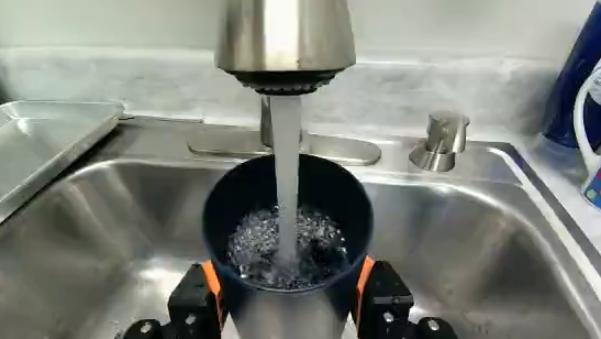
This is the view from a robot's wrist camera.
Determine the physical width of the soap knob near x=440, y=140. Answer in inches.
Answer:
1.8
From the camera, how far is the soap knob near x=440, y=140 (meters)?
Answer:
0.304
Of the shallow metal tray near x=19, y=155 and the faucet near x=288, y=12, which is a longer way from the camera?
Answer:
shallow metal tray
